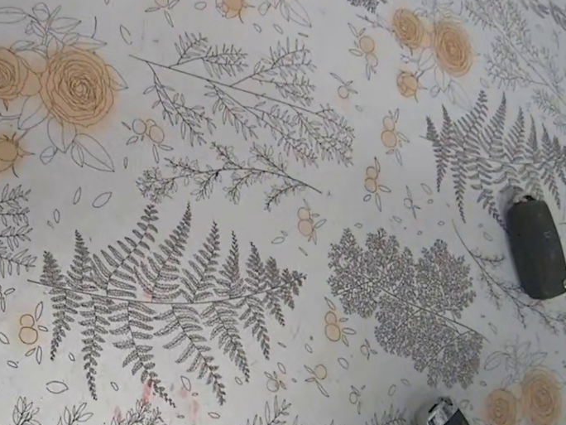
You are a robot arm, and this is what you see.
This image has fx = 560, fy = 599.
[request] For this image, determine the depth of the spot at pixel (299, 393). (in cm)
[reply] 32.6cm
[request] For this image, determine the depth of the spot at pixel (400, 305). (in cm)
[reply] 38.9cm
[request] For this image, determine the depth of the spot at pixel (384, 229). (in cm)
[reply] 39.5cm
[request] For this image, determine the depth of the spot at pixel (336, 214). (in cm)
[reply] 37.3cm
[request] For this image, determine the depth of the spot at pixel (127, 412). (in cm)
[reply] 26.0cm
